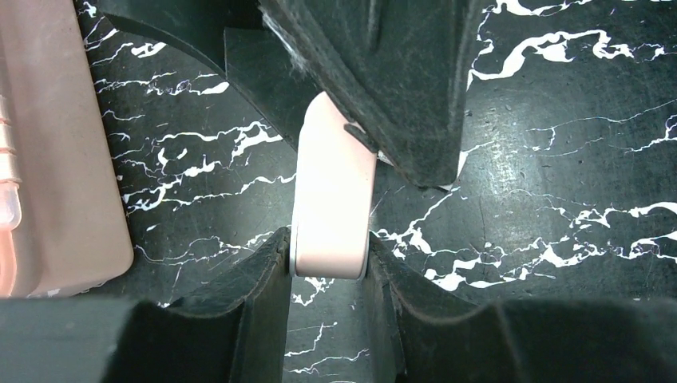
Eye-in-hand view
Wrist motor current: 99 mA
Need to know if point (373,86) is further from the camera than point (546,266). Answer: no
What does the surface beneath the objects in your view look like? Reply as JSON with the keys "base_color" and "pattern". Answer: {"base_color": "black", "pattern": "white marble-like veins"}
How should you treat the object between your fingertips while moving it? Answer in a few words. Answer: Keep a gentle, steady grip.
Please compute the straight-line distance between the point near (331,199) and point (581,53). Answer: 24 centimetres
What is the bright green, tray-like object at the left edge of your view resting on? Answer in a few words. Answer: It's pale pink, not green.
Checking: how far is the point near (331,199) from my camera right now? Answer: 10 centimetres
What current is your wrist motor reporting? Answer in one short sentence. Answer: My wrist motor is reporting 99 mA.
